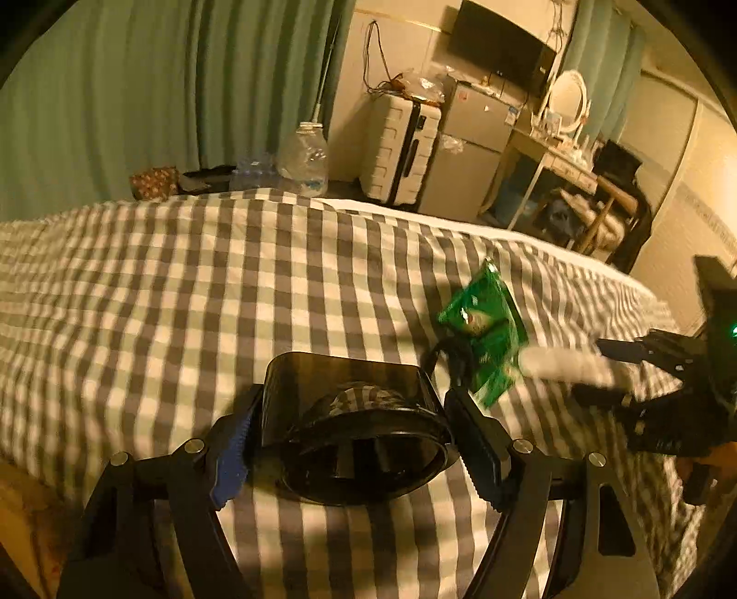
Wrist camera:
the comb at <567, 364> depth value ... 6 inches
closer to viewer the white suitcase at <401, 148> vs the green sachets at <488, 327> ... the green sachets
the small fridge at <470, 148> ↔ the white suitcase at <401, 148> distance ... 15 inches
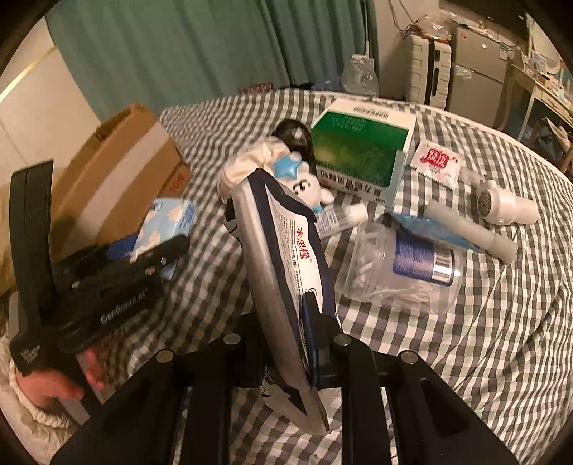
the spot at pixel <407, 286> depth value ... 5 inches
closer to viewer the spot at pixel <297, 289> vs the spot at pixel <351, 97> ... the spot at pixel <297, 289>
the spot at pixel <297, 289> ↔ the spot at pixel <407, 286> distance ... 4 inches
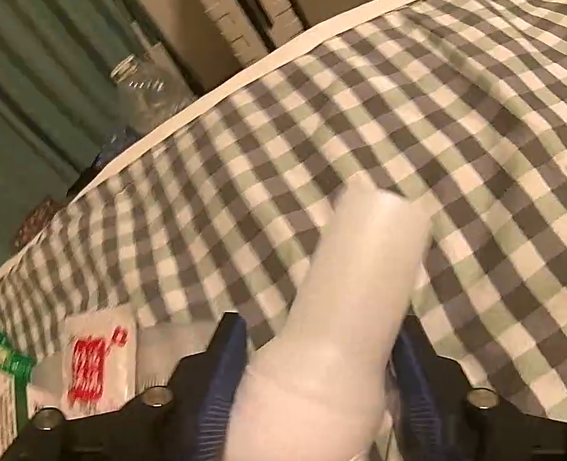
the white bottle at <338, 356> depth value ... 4 inches
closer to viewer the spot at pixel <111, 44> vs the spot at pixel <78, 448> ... the spot at pixel <78, 448>
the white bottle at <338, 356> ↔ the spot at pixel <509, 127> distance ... 4 inches
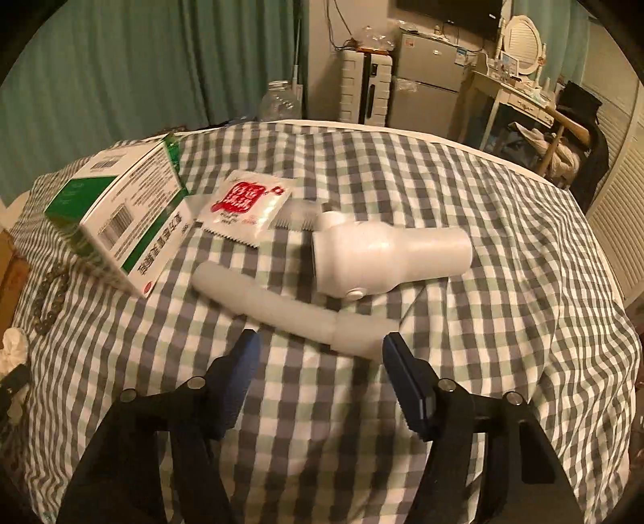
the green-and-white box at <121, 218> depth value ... 4 inches
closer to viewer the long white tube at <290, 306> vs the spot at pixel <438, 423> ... the spot at pixel <438, 423>
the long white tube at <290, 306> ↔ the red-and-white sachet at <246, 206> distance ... 3 inches
